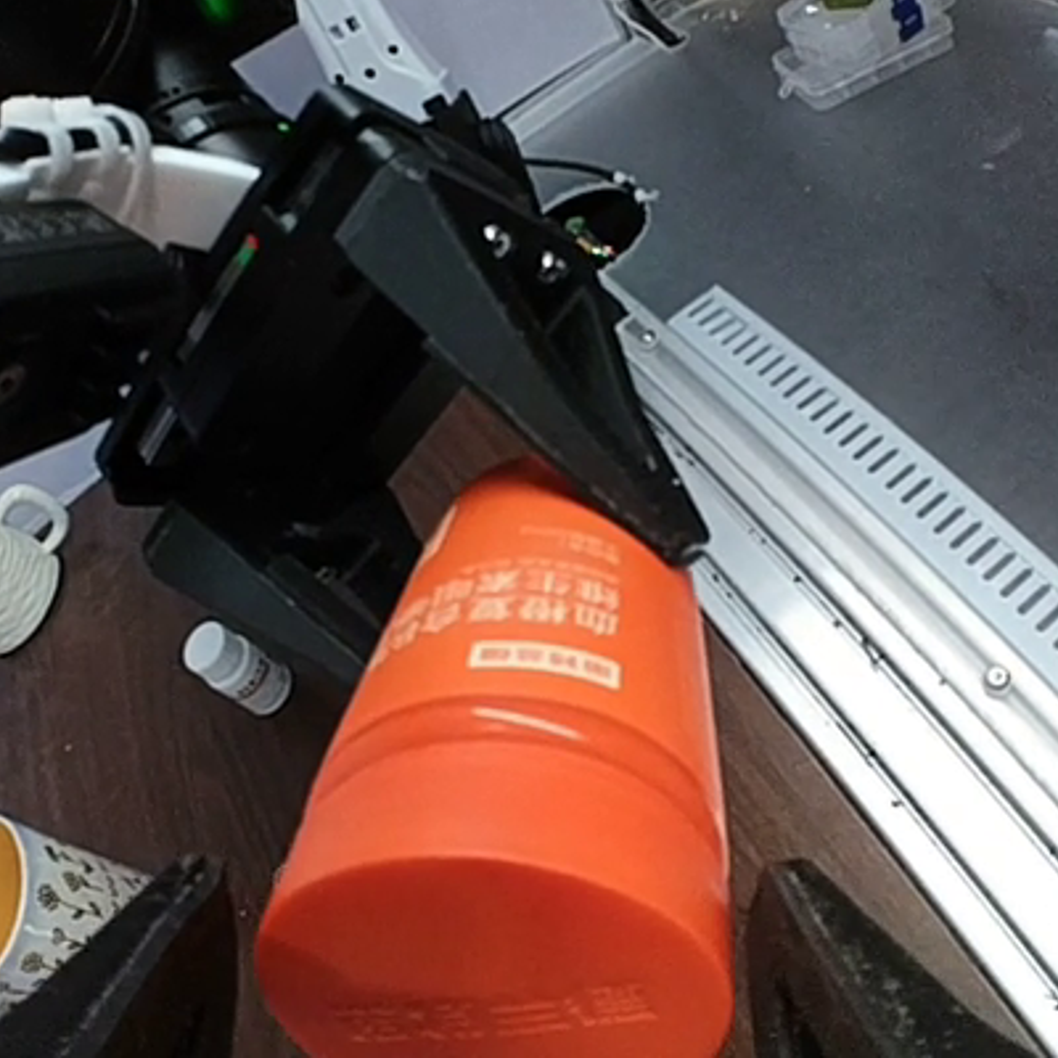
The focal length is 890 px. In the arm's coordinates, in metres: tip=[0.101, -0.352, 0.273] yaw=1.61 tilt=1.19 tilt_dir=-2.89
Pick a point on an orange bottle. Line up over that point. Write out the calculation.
Orange bottle: at (503, 887)
Going straight down, the gripper lands at: (493, 912)
Gap right in the image ≈ 0.011 m
Gap up in the image ≈ -0.002 m
Image right, in the arm's axes = (cos(yaw), sin(yaw)) = (cos(1.61), sin(1.61)) = (-0.039, 0.999)
Image up, in the arm's axes = (-sin(yaw), cos(yaw)) = (-0.999, -0.039)
Move = gap right · image right + gap up · image up = 0.011 · (-0.039, 0.999) + (-0.002) · (-0.999, -0.039) = (0.002, 0.011) m
Goal = tip + move = (0.101, -0.352) + (0.002, 0.011) = (0.103, -0.341) m
Distance to move = √(0.002² + 0.011²) = 0.011 m
Lined up already (within 0.02 m)? 0.011 < 0.02, so yes
